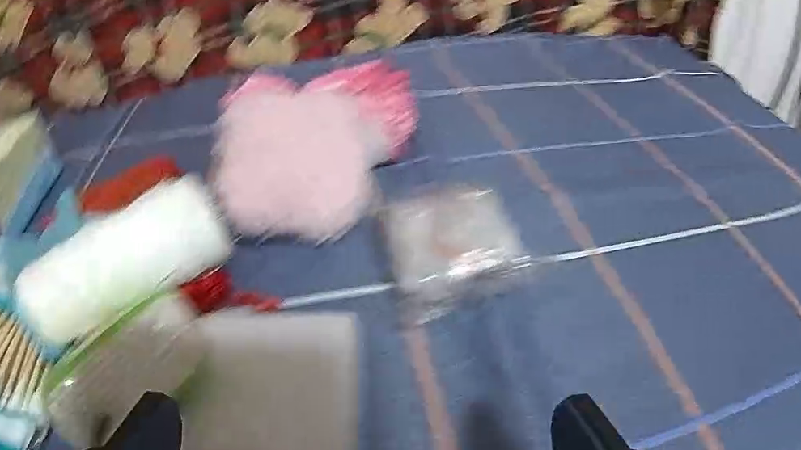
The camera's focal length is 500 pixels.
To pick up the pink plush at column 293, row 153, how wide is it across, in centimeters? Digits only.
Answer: 7.0
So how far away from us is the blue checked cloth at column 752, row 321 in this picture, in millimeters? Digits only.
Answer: 167
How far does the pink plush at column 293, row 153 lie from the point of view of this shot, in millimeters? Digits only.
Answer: 208
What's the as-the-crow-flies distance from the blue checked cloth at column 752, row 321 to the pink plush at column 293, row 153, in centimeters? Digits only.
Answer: 21.5
